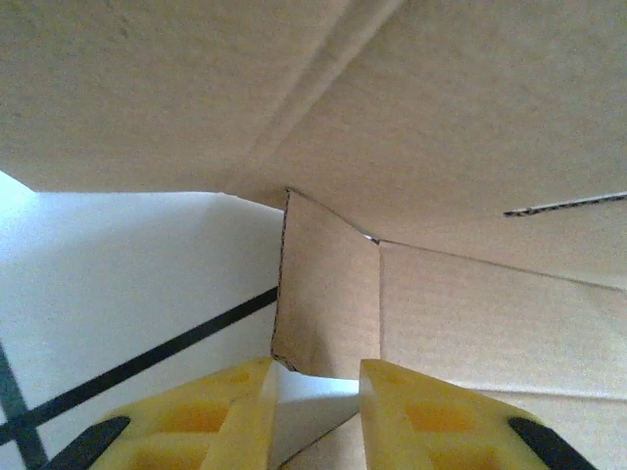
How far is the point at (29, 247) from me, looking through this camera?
Approximately 95 mm.
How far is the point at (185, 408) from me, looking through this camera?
Approximately 70 mm.
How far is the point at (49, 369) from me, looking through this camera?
Approximately 88 mm.
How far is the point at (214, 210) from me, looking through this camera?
Approximately 118 mm.
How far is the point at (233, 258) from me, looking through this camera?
Approximately 115 mm.
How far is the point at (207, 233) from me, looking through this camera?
Approximately 115 mm.
